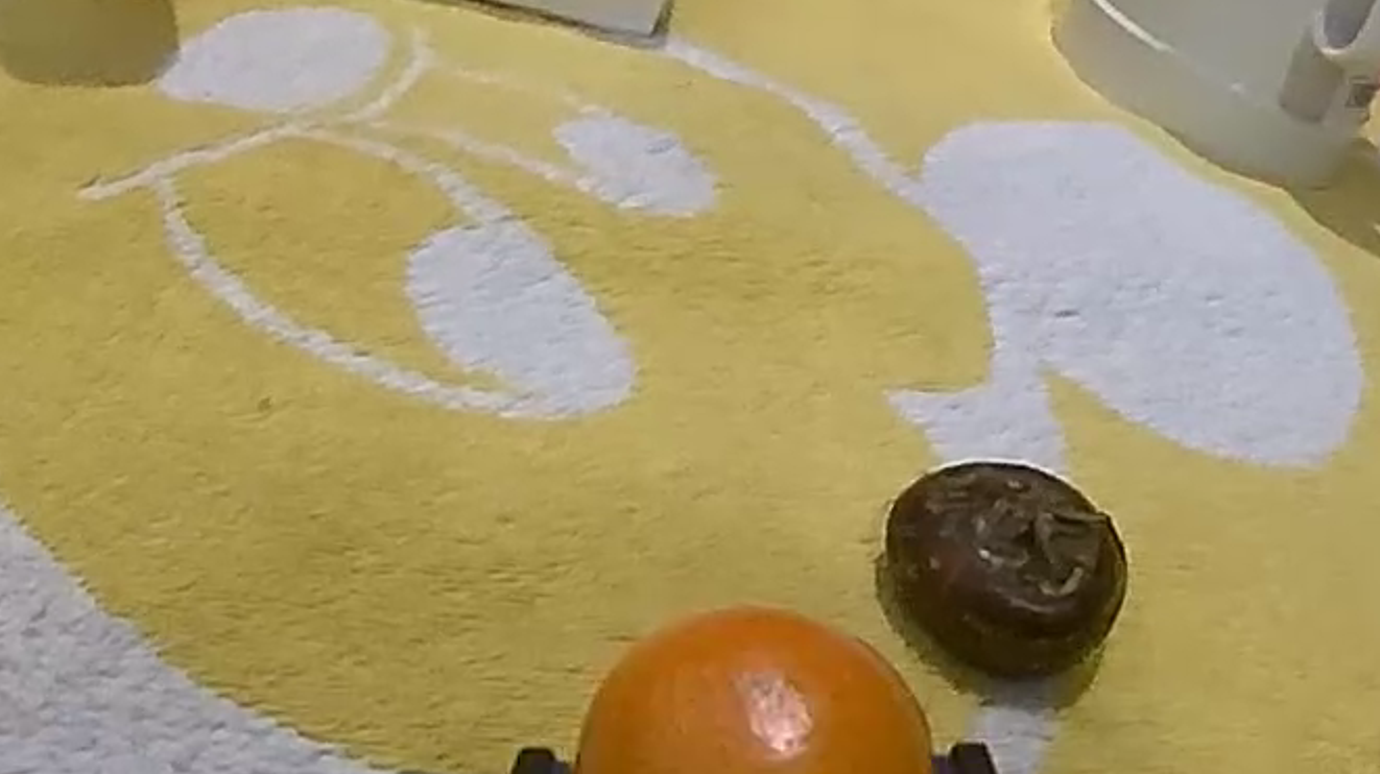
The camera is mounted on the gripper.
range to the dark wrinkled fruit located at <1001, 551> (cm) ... 21
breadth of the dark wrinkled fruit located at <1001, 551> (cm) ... 4
